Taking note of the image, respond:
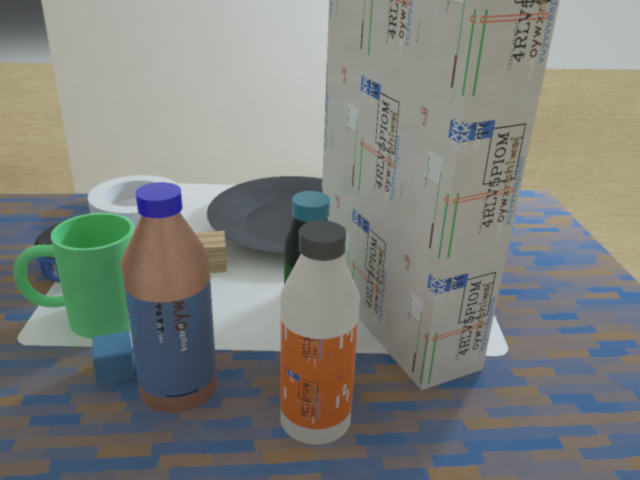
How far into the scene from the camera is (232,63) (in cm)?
193.4

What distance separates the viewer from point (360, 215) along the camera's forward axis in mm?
535

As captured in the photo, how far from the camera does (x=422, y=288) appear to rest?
1.529ft

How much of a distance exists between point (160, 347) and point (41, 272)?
0.254 metres

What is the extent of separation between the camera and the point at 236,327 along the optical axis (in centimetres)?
56.2

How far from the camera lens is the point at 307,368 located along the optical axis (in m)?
0.412

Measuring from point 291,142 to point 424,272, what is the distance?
1.667 m

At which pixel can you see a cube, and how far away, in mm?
(113, 358), 481 mm

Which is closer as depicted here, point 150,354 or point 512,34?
point 512,34

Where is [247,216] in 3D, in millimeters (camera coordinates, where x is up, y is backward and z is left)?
(29, -748, 88)

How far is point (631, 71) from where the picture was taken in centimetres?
519.6

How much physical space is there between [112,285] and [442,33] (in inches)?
13.09

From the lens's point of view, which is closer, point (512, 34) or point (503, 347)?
point (512, 34)

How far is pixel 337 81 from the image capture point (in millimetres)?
527

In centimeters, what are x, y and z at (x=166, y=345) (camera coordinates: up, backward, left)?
(-7.5, -43.6, 10.9)

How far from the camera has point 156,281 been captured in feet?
1.344

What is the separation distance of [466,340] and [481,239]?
0.307 ft

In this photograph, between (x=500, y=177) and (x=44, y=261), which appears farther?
(x=44, y=261)
